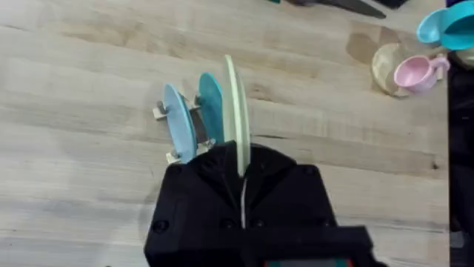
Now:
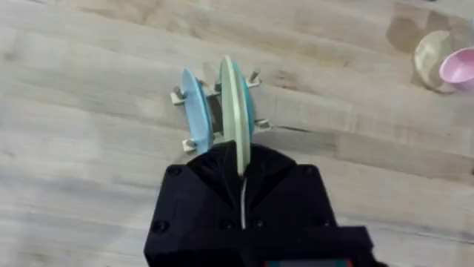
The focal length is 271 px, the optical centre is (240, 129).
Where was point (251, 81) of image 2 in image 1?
hidden
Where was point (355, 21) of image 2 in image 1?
[318, 38]
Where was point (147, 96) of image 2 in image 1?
[129, 113]
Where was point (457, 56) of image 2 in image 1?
[407, 64]
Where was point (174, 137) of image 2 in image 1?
[157, 151]
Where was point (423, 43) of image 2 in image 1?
[378, 54]
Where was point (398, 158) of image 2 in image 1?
[366, 158]
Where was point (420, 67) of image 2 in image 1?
[377, 75]
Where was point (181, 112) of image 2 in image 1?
[163, 126]
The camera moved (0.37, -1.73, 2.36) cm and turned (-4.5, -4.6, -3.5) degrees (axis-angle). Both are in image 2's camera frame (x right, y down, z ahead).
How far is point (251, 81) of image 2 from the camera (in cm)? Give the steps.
In image 1: hidden, so can't triangulate
Depth by eye ≈ 38.6 cm
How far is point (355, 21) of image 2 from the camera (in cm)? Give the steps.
In image 1: (318, 38)
Lens distortion: small
With the camera's turn undone = (318, 38) rotated by (4.5, 4.6, 3.5) degrees = (351, 17)
Parallax in x = 351 − 355 = -4 px, too small to triangulate
Depth by eye ≈ 43.0 cm
